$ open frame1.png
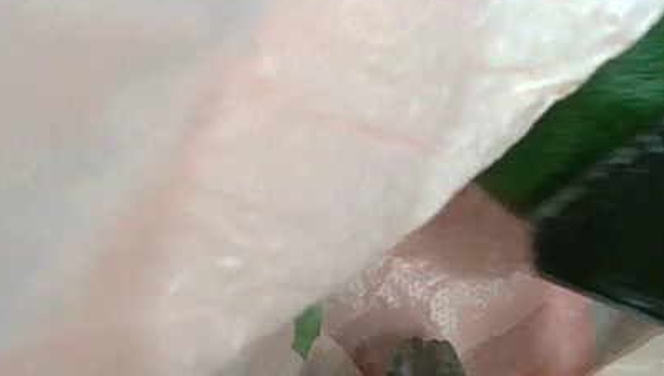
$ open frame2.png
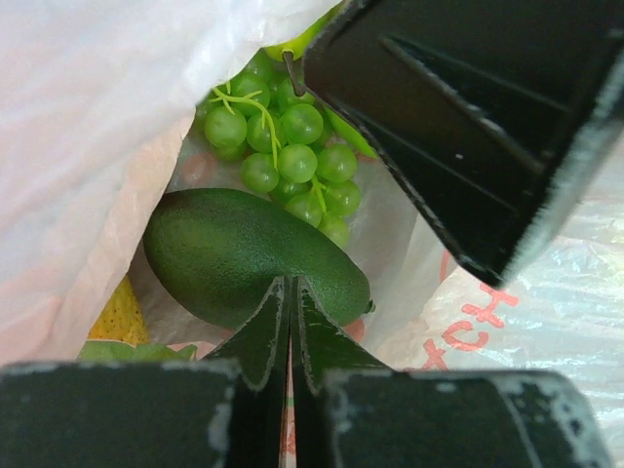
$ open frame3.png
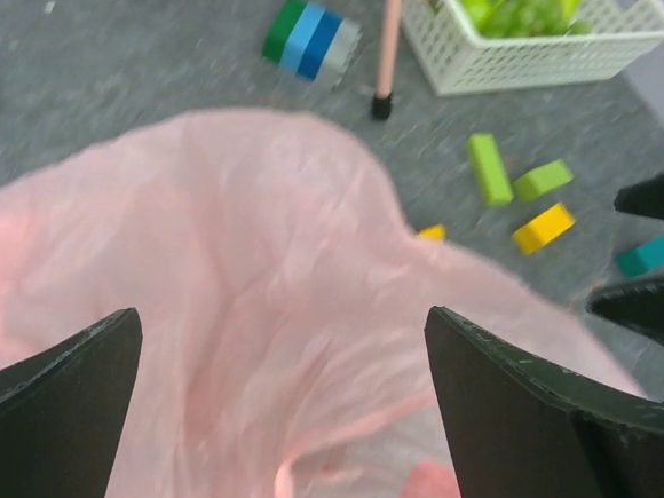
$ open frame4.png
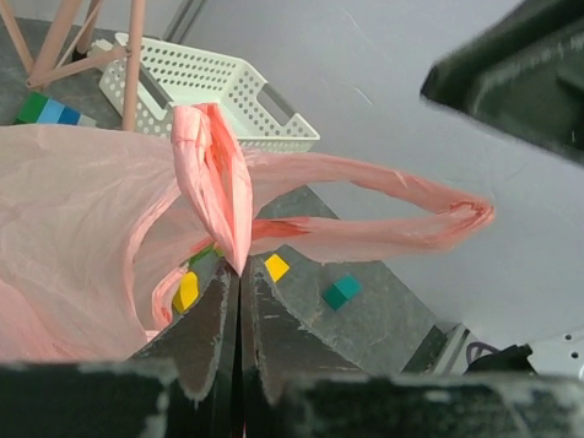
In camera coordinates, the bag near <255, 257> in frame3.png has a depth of 298 mm.
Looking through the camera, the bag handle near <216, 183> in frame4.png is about 136 mm away.
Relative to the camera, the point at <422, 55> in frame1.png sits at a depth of 150 mm.
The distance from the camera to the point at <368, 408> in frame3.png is 261 mm.
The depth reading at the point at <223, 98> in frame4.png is 918 mm.
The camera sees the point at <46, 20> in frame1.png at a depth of 160 mm.
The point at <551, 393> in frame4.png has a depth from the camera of 34 mm.
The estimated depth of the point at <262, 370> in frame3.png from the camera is 266 mm.
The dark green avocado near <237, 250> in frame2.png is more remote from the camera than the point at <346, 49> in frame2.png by 55 mm.
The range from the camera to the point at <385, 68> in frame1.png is 151 mm.
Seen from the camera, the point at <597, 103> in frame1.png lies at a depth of 133 mm.
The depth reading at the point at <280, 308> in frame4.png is 104 mm.
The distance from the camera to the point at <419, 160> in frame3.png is 498 mm.
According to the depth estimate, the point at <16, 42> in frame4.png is 545 mm from the camera.
